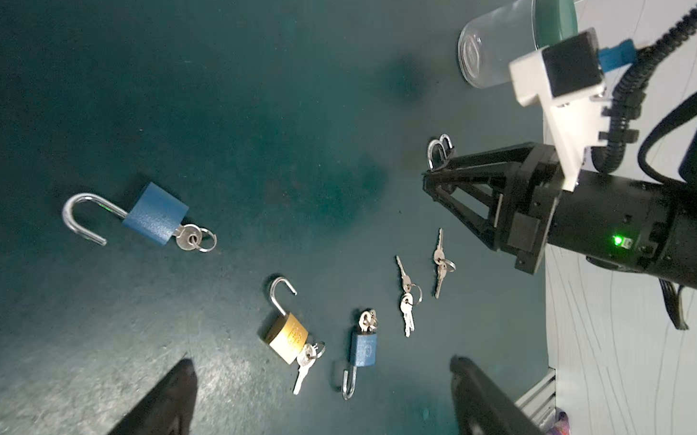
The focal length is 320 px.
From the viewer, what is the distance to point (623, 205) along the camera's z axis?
0.723ft

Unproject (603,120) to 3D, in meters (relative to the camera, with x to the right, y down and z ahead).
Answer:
(0.166, -0.060, 0.223)

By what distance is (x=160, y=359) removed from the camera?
0.583 feet

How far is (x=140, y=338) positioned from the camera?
170 mm

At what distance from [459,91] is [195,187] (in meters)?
0.364

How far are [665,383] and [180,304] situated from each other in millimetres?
776

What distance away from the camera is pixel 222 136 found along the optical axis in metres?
0.200

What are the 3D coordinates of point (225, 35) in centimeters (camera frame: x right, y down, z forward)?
(-8.1, -11.2, 19.9)

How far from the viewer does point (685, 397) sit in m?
0.584

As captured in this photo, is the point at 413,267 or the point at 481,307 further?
the point at 481,307

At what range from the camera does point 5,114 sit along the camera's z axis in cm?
12.8

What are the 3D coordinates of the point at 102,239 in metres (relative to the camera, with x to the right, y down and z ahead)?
(-0.122, 0.010, 0.150)

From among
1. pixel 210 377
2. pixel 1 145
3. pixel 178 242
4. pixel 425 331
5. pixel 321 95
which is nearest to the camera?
pixel 1 145

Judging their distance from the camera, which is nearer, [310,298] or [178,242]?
[178,242]

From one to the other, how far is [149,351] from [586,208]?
0.282 meters

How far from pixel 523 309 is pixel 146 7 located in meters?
0.635

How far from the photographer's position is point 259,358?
22.3cm

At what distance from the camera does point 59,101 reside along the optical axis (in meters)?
0.141

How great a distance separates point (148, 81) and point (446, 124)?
0.333 metres

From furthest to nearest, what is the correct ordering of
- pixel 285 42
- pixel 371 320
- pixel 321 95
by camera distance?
pixel 371 320, pixel 321 95, pixel 285 42

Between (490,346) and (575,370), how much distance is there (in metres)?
0.328

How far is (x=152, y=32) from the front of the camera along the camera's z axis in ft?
0.554
